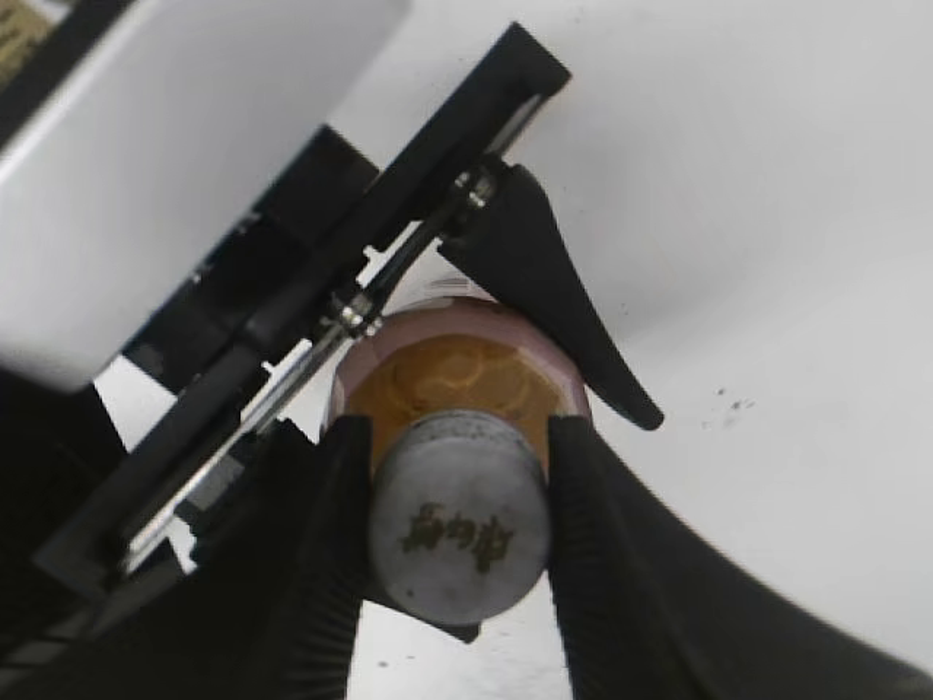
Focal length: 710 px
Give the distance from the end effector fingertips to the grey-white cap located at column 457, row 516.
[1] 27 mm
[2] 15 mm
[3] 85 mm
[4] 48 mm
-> [2] 15 mm
